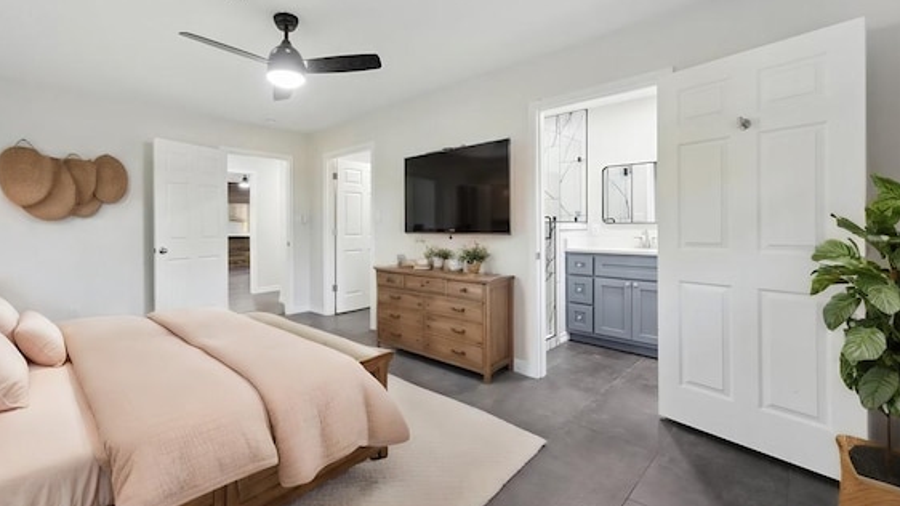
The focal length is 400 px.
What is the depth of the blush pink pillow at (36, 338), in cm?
189.8
